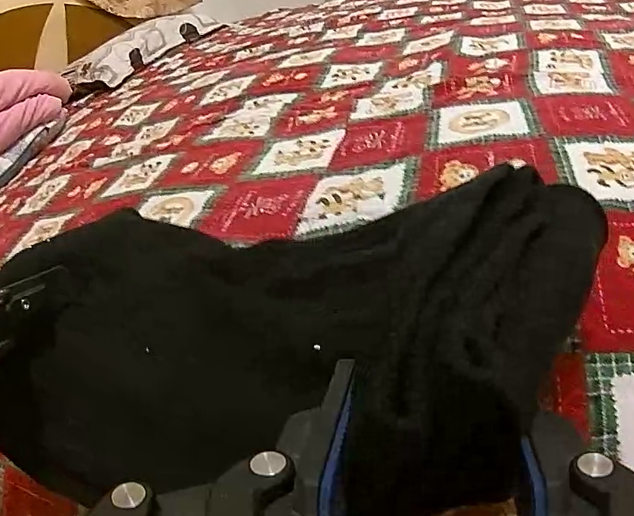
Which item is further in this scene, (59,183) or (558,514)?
(59,183)

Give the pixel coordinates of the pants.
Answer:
(283,314)

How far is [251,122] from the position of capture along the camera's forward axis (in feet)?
1.81

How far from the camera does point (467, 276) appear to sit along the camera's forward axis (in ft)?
0.41

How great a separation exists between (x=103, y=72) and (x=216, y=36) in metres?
0.41

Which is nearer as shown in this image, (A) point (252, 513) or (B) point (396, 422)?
(A) point (252, 513)

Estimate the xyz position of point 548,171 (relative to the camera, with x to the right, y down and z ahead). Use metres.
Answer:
(0.153, -0.058, 0.286)

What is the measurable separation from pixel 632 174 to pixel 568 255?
0.19 metres

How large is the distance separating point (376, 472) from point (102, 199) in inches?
18.66

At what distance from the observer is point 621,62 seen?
1.392 feet

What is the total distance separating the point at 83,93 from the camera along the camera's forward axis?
1159 mm

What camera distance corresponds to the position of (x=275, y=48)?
901 millimetres

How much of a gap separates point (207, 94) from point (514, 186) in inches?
25.86

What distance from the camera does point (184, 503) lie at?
0.08 metres

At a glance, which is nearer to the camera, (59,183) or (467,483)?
(467,483)

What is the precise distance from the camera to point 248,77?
0.72m

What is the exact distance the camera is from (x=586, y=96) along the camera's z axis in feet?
1.21

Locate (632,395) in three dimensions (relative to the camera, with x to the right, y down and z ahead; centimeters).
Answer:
(13.1, 6.1, 16.4)
